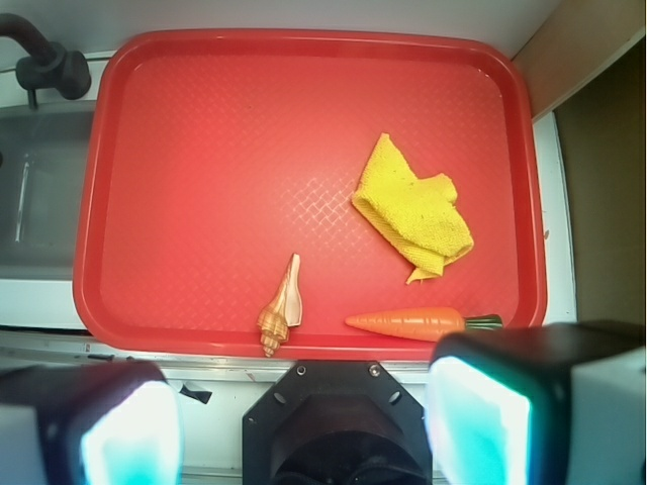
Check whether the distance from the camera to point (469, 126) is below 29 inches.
yes
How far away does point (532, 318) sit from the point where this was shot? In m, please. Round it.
The camera sees point (532, 318) at a depth of 0.28 meters.
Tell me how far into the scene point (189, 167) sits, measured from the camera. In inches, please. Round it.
Relative to the camera, point (189, 167) sits at a depth of 12 inches.
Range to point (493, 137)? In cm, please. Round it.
Point (493, 137) lies at roughly 31 centimeters from the camera.
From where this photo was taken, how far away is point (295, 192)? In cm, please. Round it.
The camera sees point (295, 192) at a depth of 30 centimeters.
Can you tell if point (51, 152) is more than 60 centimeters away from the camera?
no
